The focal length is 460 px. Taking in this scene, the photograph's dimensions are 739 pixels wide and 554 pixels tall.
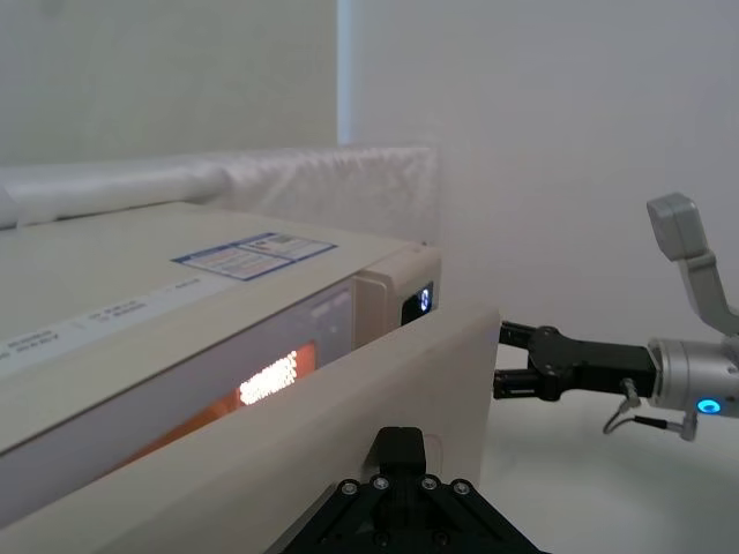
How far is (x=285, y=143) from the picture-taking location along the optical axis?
78.6 centimetres

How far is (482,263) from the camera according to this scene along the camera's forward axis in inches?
37.06

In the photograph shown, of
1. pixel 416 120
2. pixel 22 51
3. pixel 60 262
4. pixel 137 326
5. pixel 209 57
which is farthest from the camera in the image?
pixel 416 120

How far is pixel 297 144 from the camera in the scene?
816mm

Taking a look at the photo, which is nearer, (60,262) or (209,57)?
(60,262)

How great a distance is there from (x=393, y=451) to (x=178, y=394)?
0.082 metres

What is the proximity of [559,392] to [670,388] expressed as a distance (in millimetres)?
81

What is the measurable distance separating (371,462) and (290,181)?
48.2 centimetres

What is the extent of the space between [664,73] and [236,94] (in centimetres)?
67.2

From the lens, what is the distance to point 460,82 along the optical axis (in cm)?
85.6

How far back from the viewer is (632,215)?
806 millimetres

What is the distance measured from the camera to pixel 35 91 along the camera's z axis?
1.438ft

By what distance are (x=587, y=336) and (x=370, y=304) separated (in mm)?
751

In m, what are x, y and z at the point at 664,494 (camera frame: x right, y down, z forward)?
(0.285, 0.213, 0.444)

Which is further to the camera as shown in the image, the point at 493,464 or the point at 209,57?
the point at 209,57

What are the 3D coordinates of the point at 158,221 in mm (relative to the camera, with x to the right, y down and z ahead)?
(-182, -48, 386)

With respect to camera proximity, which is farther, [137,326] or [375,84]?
[375,84]

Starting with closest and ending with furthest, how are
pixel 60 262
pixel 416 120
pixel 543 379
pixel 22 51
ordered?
pixel 60 262 → pixel 543 379 → pixel 22 51 → pixel 416 120

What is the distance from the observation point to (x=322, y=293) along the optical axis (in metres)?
0.250

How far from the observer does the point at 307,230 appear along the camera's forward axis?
0.364m

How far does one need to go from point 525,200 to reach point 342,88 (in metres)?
0.420

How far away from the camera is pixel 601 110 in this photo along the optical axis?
778 millimetres

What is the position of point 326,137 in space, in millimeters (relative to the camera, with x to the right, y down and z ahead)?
(-92, -271, 888)
